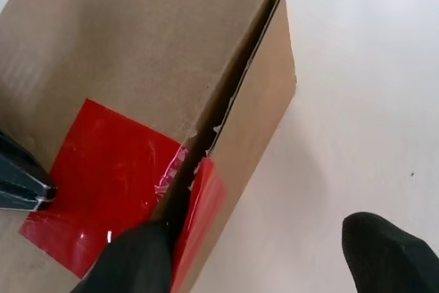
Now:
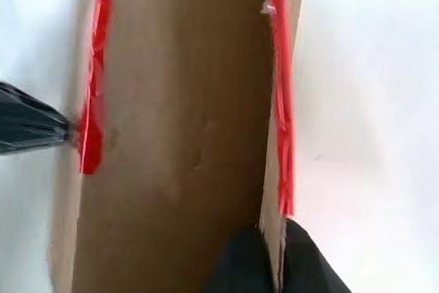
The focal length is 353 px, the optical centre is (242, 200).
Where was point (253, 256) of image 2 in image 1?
on the gripper
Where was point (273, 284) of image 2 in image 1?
on the gripper
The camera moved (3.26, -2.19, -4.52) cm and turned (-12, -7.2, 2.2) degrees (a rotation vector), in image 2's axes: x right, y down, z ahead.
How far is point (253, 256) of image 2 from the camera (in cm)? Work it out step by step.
In image 1: it moves with the camera, so can't triangulate
Depth by eye ~ 7.0 cm
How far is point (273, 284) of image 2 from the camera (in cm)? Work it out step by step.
In image 1: it moves with the camera, so can't triangulate
Depth by eye ~ 6.8 cm
